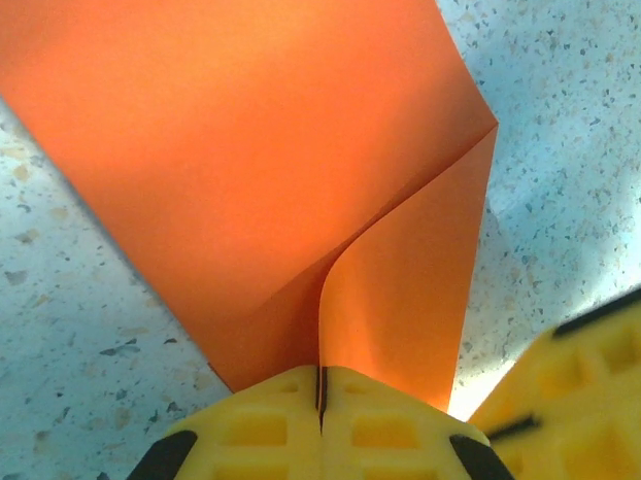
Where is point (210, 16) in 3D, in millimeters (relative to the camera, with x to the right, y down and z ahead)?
(-22, -46, 81)

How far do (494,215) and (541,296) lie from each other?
33 millimetres

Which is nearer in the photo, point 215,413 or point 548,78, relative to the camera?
point 215,413

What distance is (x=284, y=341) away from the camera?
91 millimetres

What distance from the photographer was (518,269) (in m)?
0.122

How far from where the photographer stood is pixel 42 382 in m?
0.073

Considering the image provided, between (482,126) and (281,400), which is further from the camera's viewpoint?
(482,126)

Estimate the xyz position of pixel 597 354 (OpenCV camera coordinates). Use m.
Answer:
(0.055, 0.023, 0.079)

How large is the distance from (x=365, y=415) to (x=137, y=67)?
7.7 centimetres

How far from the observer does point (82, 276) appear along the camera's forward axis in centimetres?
7.5

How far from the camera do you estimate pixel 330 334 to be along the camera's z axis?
0.095 metres

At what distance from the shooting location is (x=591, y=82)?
5.18 inches

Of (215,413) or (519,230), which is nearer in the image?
(215,413)

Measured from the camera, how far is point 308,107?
3.57 inches

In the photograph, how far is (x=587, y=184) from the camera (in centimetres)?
13.4

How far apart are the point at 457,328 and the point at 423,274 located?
0.020 m

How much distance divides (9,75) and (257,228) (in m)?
0.051
